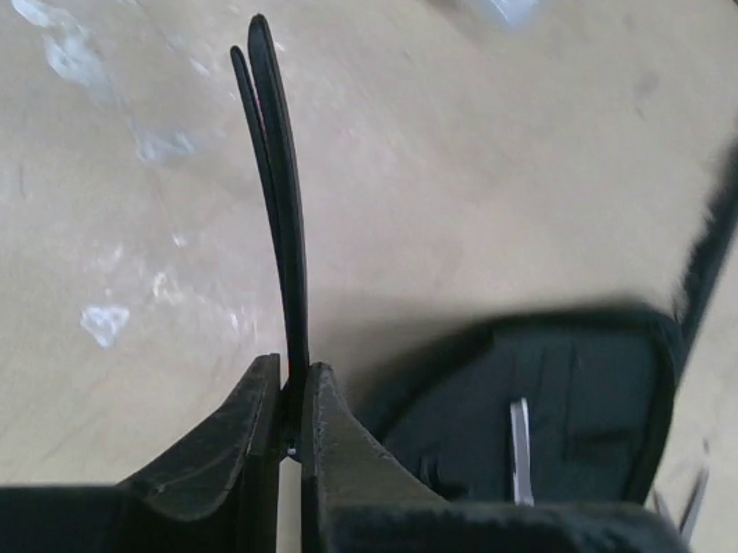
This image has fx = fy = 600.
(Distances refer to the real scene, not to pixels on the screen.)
The distance from the spot at pixel (300,36) to the spot at pixel (573,46) is 107 mm.
Subtracting the depth of the spot at pixel (386,71) from that of the spot at pixel (613,494) gives 126 mm.
The z-distance from the camera to the spot at pixel (300,36) is 196 mm.
As far as I can tell, the spot at pixel (563,81) is 235 mm from the camera.
The spot at pixel (479,168) sits 239 mm from the camera.
The camera is separated from the spot at pixel (573,46) by 231 mm.
